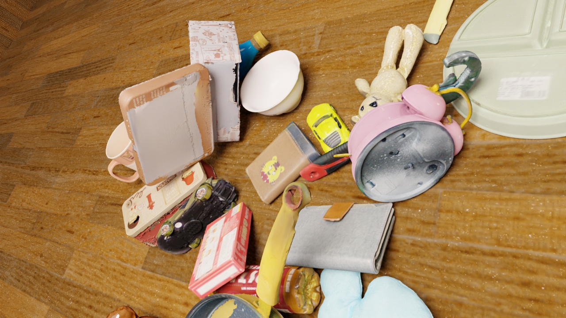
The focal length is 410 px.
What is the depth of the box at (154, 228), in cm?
71.2
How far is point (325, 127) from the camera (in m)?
0.59
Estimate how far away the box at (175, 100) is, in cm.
64.9
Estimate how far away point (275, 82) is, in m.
0.65
